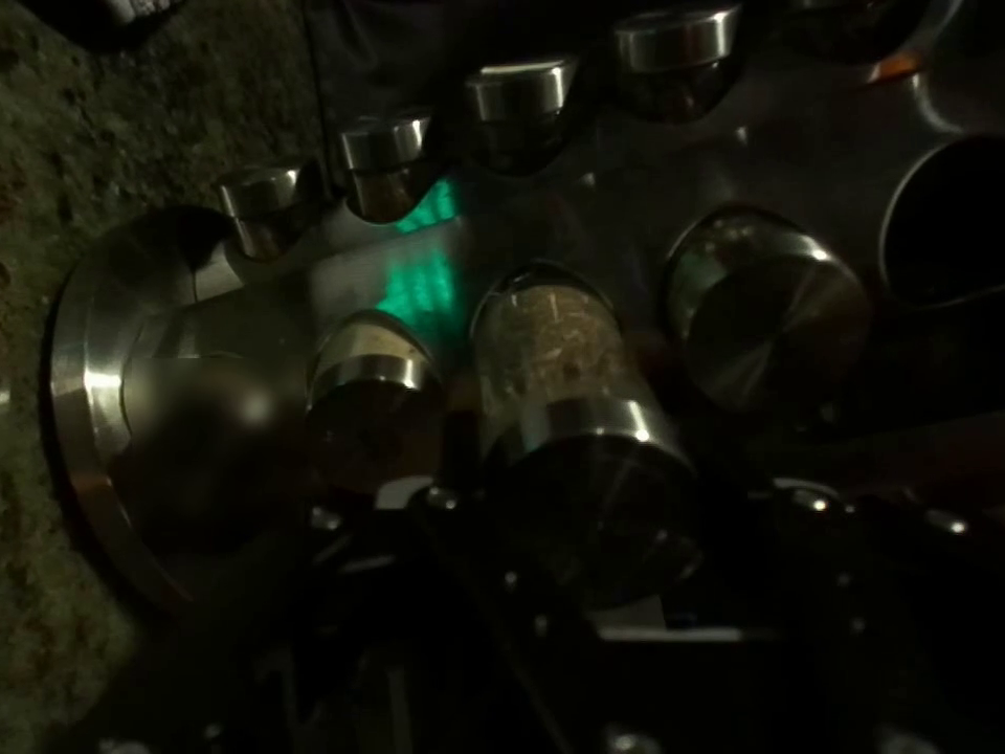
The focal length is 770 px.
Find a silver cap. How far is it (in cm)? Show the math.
Pixel: (519, 90)
Edges: (468, 98), (571, 82)
Apparent size = √((571 - 468)² + (98 - 82)²) = 104 px
Actual size ≈ 3.8 cm
Depth = focal length × actual size / apparent size = 770 × 3.8 / 104 = 28.1 cm
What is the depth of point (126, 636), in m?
0.286
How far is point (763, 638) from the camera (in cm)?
10.1
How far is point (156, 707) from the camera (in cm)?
8.2
